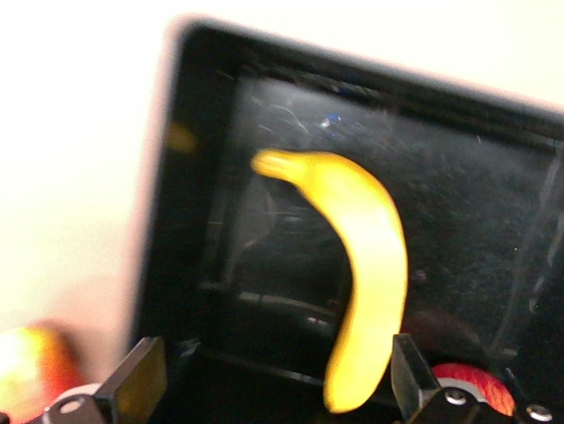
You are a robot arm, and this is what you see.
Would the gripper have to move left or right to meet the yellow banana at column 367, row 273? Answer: Right.
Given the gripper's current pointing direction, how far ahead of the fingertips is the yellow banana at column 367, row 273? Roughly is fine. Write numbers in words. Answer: Seven centimetres.
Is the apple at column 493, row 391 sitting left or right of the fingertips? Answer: Right.
